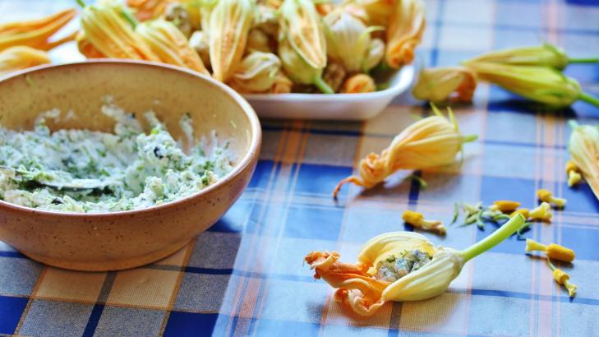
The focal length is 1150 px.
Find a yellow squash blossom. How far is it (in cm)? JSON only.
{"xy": [398, 268], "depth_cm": 70.9}
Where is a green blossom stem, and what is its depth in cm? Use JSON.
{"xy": [494, 237], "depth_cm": 72.7}
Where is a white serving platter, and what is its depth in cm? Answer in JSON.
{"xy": [332, 103], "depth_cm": 85.4}
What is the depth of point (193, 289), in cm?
72.4
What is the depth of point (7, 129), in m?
0.779
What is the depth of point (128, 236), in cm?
68.3
